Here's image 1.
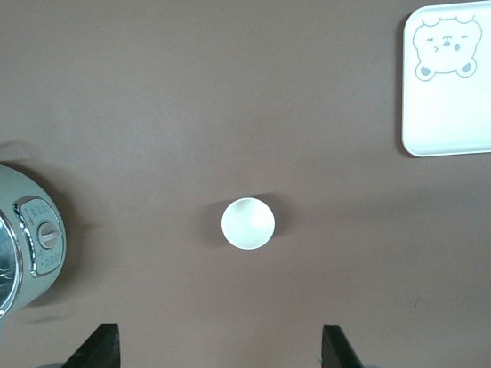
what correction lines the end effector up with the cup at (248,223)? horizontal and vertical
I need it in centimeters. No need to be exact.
right: 2 cm, up: 1 cm
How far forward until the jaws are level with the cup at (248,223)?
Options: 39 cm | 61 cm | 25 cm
39 cm
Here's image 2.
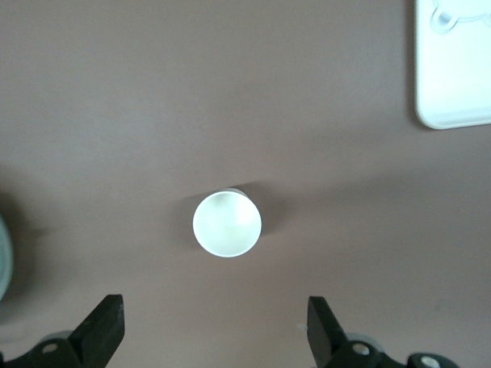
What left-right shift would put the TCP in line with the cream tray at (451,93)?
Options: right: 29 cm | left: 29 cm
right: 29 cm
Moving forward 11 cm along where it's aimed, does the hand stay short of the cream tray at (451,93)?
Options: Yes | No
Yes
